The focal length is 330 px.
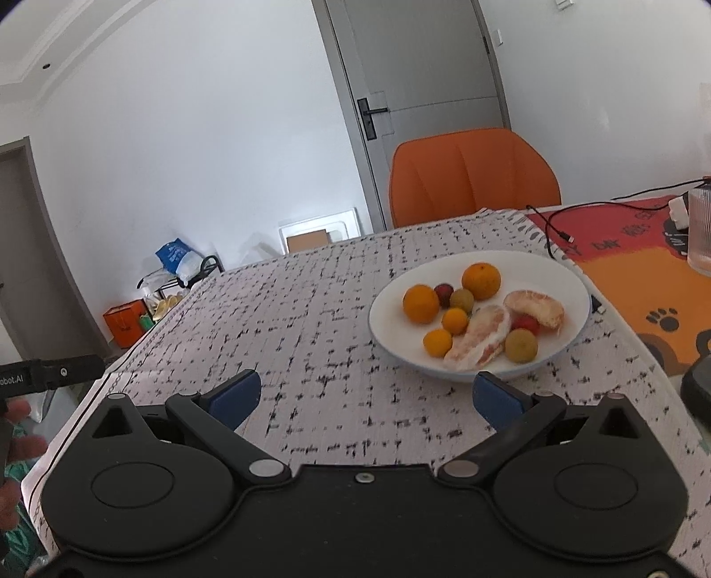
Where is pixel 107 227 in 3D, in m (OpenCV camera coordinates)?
(-1.932, -0.497, 1.893)

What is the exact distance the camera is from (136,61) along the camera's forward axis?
1358mm

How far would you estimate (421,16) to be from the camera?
1.29 m

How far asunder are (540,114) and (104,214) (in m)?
2.79

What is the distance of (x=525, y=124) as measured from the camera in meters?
1.35

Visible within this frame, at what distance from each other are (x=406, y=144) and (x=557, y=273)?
0.66 metres

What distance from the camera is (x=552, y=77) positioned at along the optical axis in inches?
36.68

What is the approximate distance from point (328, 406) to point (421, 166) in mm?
717

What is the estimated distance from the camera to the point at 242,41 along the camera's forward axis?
137.3 centimetres

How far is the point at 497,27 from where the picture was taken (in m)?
1.17

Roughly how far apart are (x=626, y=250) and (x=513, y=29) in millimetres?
1353

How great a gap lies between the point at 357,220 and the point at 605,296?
64.18 inches

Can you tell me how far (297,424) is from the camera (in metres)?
0.26

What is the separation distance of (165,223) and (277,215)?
0.83 m

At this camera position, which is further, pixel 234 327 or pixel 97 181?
pixel 97 181

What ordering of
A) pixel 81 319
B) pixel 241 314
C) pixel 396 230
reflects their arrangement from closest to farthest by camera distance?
pixel 241 314
pixel 396 230
pixel 81 319

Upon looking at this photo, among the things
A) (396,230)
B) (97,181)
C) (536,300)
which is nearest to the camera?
(536,300)

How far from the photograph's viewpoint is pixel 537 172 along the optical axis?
2.515ft

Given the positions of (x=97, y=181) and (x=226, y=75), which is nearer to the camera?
(x=226, y=75)

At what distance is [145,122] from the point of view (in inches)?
61.87

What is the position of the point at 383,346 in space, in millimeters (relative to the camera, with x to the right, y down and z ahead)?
(14, 41, 260)

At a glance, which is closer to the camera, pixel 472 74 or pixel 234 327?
pixel 234 327

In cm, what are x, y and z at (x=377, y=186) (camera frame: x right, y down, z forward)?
(6.3, -59.2, 176.1)
